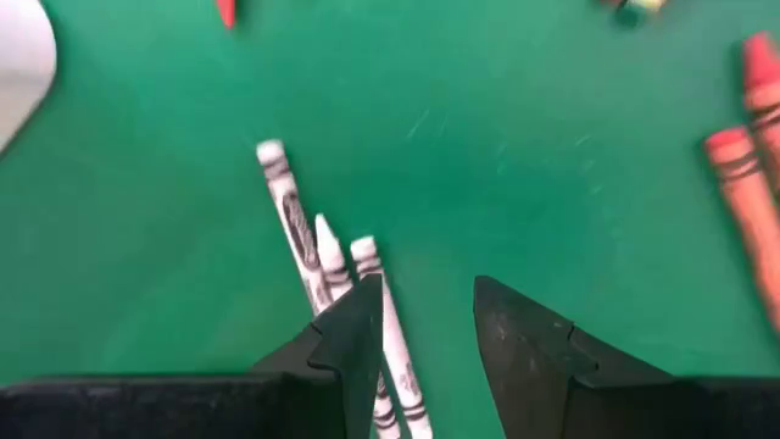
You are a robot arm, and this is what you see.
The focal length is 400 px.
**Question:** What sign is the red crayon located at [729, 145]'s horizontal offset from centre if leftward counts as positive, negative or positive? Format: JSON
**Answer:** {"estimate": "negative"}

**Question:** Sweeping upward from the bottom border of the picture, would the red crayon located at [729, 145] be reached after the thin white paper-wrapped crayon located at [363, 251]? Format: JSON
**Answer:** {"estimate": "yes"}

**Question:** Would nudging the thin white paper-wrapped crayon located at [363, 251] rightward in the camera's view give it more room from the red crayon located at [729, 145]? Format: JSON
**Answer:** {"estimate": "no"}

